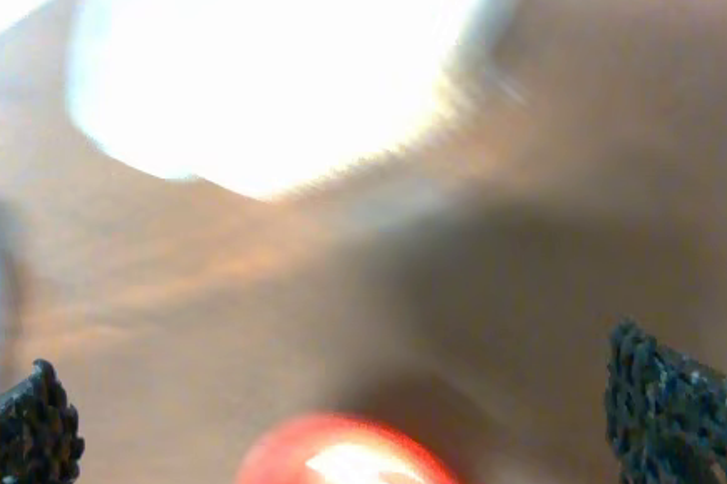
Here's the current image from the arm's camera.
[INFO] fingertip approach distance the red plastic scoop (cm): 4.3
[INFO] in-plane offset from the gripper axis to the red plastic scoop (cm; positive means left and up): [-0.4, -6.4]
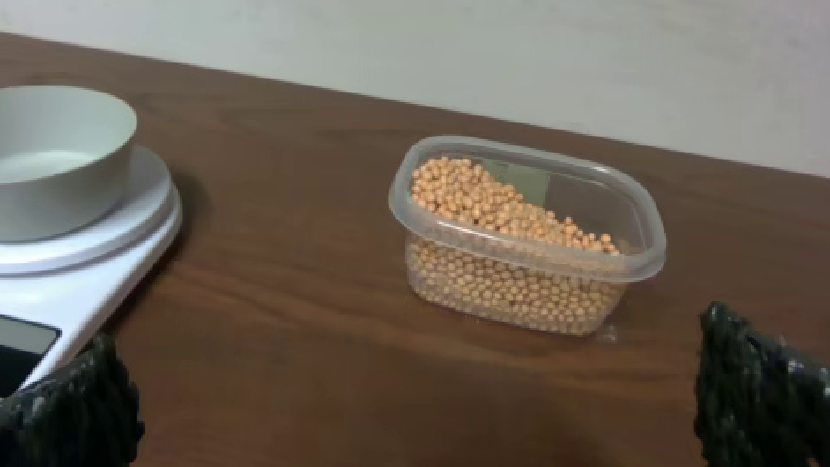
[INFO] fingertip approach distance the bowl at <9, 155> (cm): 26.1
